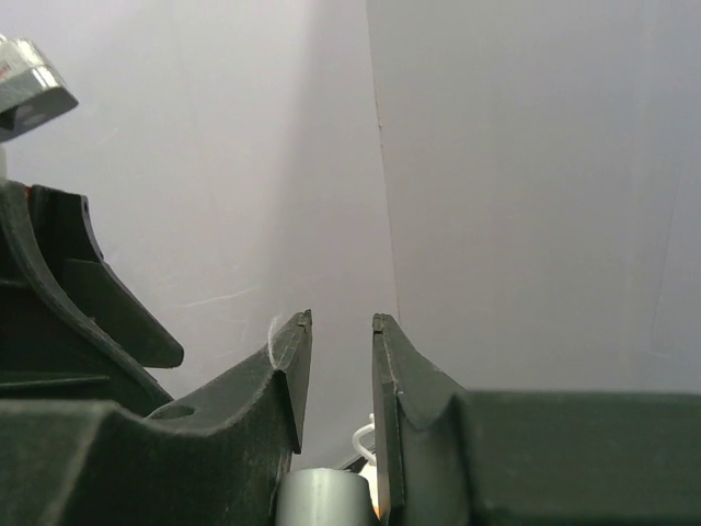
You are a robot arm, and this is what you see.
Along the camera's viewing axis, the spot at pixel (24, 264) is 6.9 inches out.
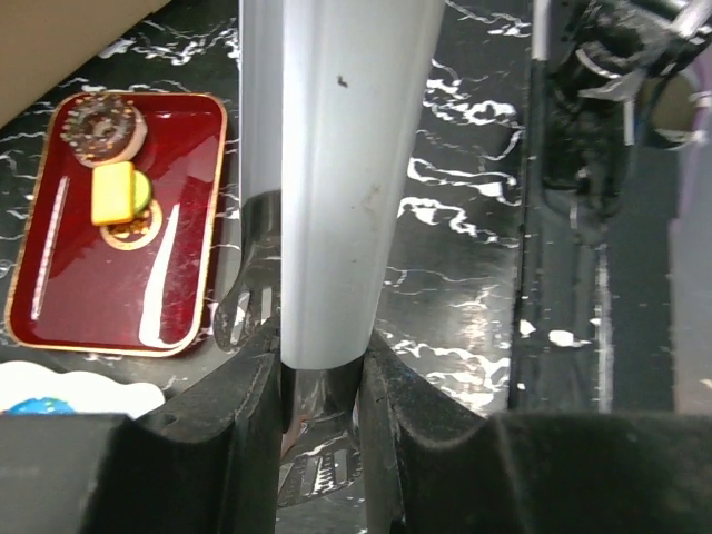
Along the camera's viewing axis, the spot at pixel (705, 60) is 18.1 inches out.
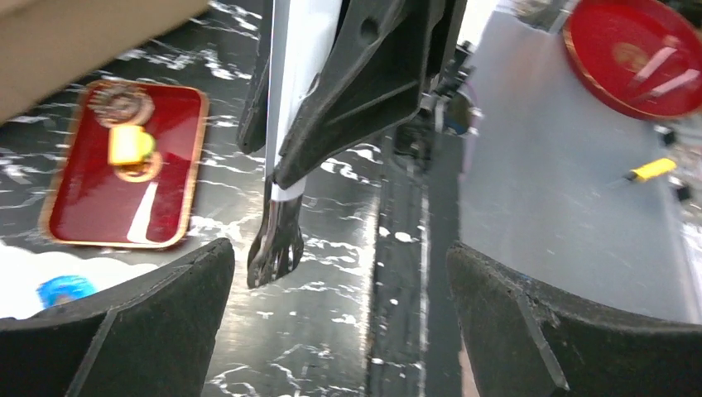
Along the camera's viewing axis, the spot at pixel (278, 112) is 6.1 inches out.
